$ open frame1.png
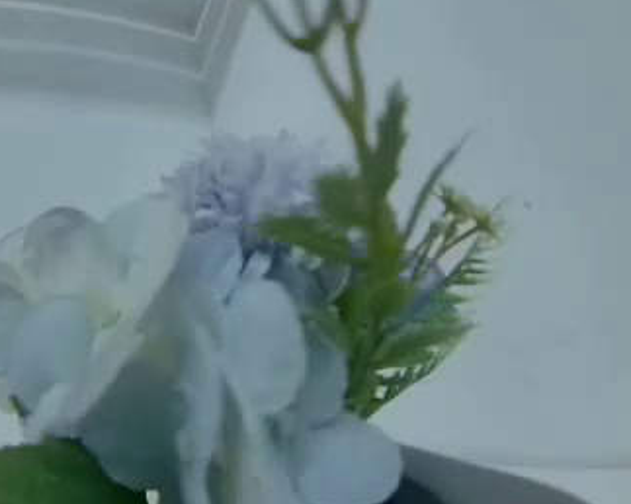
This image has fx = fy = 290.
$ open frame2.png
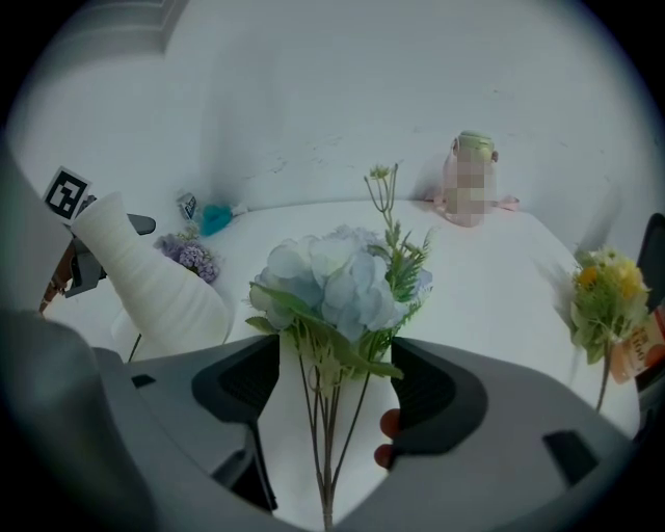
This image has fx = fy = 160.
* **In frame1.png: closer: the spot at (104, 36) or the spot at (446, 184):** the spot at (446, 184)
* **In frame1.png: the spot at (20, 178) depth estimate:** 36.6 cm
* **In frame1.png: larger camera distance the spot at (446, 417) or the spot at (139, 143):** the spot at (139, 143)
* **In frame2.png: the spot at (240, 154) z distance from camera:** 40.5 cm
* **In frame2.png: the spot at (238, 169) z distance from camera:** 44.5 cm
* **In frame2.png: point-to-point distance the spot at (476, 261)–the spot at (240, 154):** 66.8 cm
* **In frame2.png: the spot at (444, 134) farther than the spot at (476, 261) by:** 6.2 cm
